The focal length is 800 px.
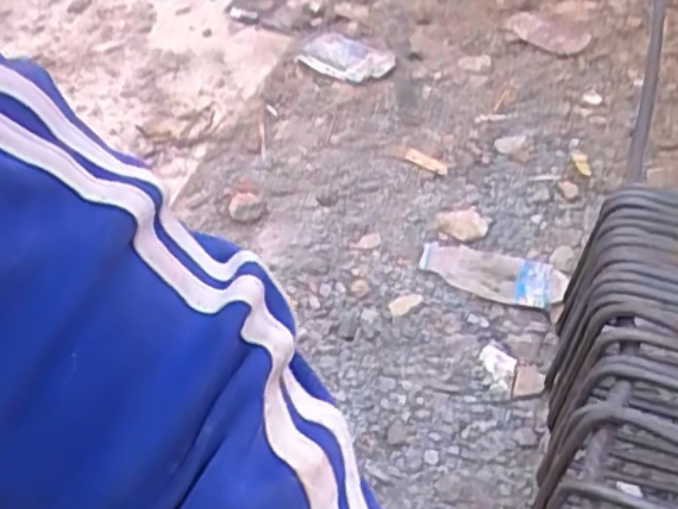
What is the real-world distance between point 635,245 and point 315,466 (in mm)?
351

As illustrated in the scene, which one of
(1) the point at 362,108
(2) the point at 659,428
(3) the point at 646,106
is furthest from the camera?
(1) the point at 362,108

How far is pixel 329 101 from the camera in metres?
0.91

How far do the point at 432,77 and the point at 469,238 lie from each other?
0.697 feet

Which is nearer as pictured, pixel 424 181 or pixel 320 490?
pixel 320 490

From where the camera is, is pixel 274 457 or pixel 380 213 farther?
pixel 380 213

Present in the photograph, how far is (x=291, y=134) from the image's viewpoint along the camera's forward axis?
2.894 feet

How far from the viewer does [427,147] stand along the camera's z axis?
33.57 inches

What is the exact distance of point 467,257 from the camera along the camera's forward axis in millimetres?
767

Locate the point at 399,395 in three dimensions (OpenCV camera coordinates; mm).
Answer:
(49, 115, 660)

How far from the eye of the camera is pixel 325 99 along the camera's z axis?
3.002ft

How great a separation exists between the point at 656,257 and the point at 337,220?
1.196 ft

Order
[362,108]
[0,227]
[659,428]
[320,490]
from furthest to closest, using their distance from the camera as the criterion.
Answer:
[362,108] → [659,428] → [320,490] → [0,227]

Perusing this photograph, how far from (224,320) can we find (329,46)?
2.577ft

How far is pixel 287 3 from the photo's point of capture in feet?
3.27

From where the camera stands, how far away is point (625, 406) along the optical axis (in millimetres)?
391

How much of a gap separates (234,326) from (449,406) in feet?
1.56

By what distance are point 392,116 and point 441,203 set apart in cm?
13.3

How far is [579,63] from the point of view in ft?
3.26

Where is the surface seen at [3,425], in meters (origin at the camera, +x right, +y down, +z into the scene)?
(-0.069, 0.035, 0.164)

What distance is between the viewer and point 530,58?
92.7 cm

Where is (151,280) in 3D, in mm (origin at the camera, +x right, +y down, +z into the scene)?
(-46, 6, 196)

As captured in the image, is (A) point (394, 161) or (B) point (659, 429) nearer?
(B) point (659, 429)
